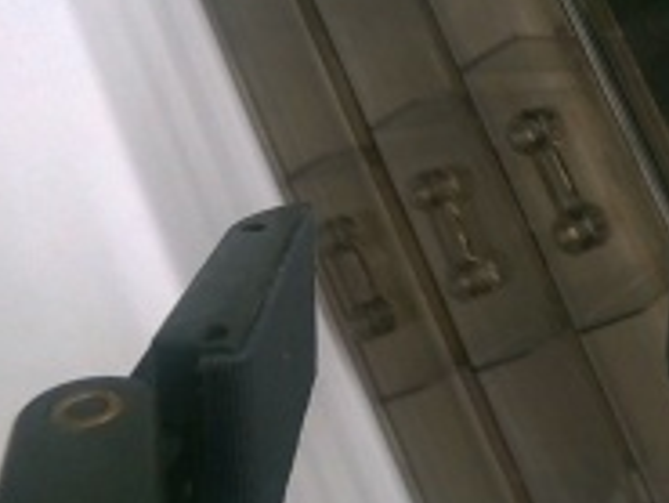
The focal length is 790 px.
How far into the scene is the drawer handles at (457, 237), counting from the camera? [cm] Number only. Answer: 20.3
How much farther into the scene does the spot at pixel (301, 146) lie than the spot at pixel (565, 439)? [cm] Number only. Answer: 3.3
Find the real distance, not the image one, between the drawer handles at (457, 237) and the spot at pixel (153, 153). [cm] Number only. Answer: 8.2
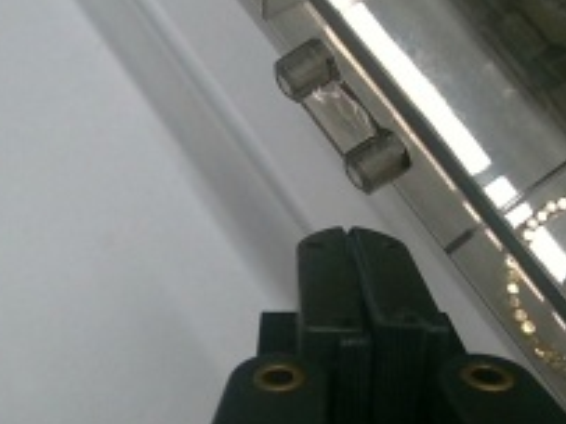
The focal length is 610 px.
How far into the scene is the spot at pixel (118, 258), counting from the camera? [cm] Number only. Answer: 15.8
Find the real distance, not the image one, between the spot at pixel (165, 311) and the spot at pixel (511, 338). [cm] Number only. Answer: 9.2
